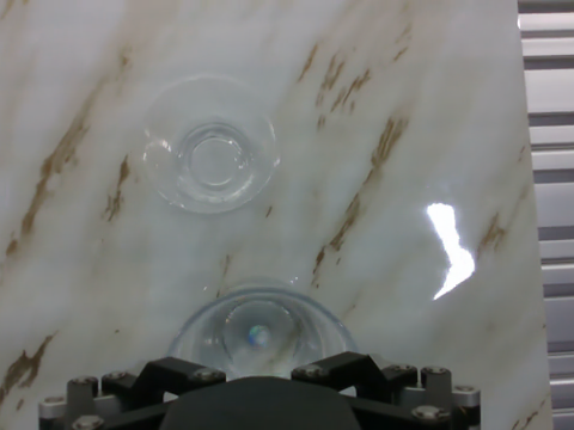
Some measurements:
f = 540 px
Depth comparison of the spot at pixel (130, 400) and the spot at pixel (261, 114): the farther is the spot at pixel (261, 114).
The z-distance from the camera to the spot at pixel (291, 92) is 364 mm.
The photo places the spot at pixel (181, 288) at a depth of 357 mm.
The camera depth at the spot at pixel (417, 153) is 370 mm.
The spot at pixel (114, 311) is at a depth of 353 mm.
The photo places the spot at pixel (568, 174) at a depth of 381 mm.
